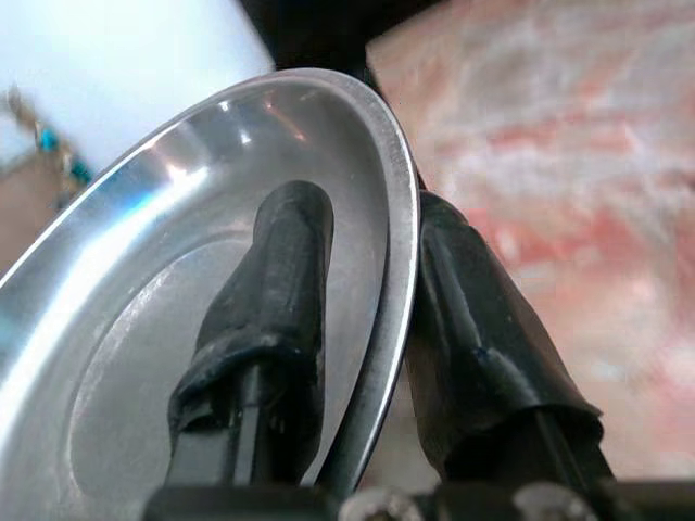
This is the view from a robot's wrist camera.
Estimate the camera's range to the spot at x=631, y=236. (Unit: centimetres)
21.1
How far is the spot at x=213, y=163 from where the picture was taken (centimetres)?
19.8
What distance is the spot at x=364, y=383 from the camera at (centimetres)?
6.5
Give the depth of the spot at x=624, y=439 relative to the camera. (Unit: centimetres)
14.5
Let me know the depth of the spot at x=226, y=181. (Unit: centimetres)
19.4
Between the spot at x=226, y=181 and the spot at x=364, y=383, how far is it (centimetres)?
15.0
